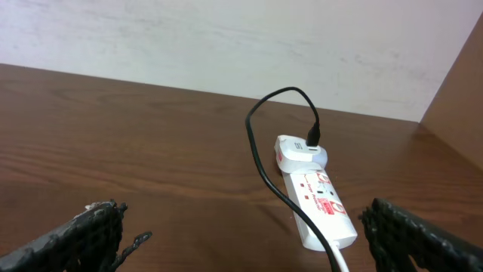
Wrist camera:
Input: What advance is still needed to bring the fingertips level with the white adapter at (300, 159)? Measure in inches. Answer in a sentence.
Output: In the pointing direction, the distance still to close between the jaws and the white adapter at (300, 159) is 8.9 inches.
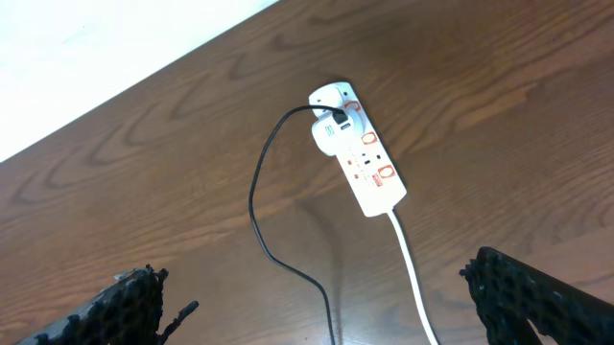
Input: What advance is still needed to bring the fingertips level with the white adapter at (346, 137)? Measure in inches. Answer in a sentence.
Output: In the pointing direction, the distance still to close between the jaws and the white adapter at (346, 137) is 13.2 inches.
